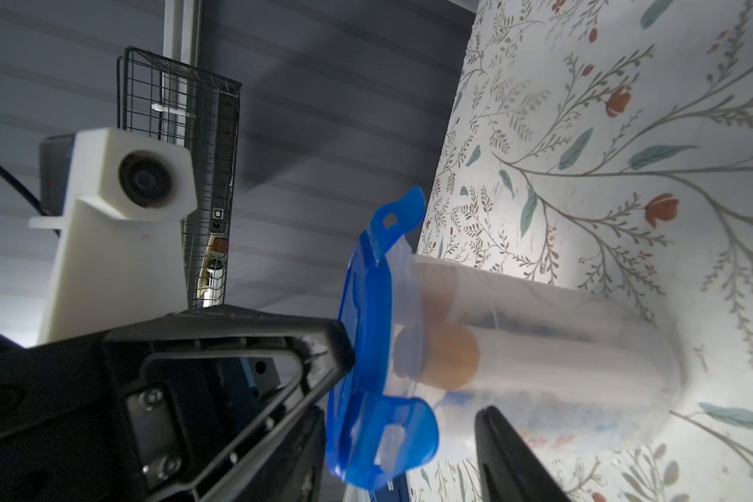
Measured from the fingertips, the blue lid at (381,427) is 1.5 cm away.
